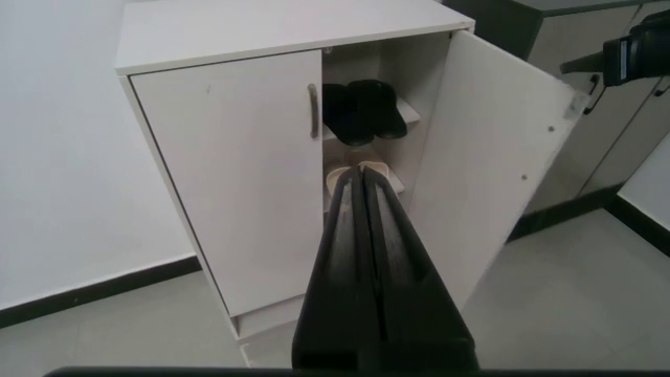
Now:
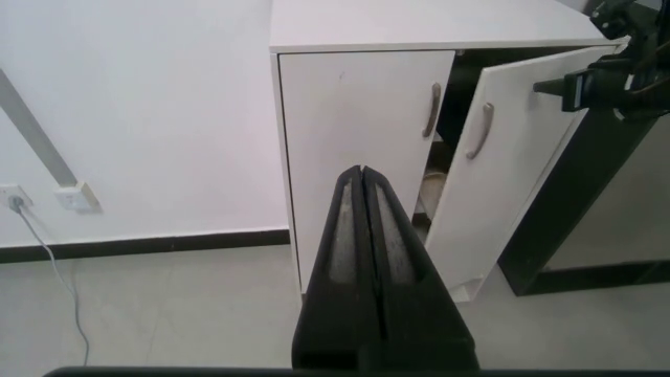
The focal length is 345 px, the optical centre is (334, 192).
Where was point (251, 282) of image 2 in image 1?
[177, 317]
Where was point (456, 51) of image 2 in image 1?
[323, 50]
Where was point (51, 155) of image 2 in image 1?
out of view
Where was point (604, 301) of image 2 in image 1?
[516, 257]
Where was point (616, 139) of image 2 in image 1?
hidden
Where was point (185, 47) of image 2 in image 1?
[34, 76]
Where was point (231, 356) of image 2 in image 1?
out of view
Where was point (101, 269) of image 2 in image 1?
out of view
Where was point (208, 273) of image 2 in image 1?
[126, 320]
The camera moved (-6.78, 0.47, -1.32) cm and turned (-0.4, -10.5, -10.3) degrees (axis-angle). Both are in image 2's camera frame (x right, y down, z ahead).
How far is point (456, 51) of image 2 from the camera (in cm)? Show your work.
In image 1: (323, 50)
Lens distortion: small
Corrected for the turn = (323, 50) rotated by (0.4, 10.5, 10.3) degrees = (413, 51)
Shift in x = 413 - 456 = -43 px
Pixels from centre = 413 - 334 = 79 px
Depth = (focal length * move right - pixels from centre * move ahead) / shift = (345 * (-6.78) - 79 * (-1.32)) / (-43) = (-2339.1 - (-104.28)) / (-43) = -2234.82 / (-43) = 52.0 cm
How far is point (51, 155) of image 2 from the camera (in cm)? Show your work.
In image 1: out of view, so can't triangulate
Depth ≈ 87.0 cm
